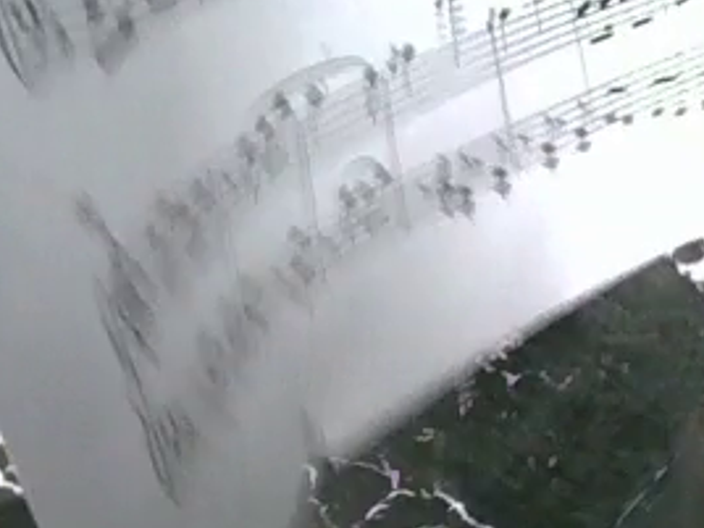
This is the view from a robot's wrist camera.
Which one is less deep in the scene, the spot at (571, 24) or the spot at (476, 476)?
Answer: The spot at (571, 24)
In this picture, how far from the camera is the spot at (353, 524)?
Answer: 26.9 centimetres
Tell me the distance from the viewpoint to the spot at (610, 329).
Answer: 25.1 centimetres
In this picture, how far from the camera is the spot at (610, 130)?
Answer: 23.3 centimetres
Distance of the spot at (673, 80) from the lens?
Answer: 23.0 centimetres
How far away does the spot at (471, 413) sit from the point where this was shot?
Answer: 25.9 centimetres
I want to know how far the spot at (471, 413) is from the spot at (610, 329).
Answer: 3.7 centimetres
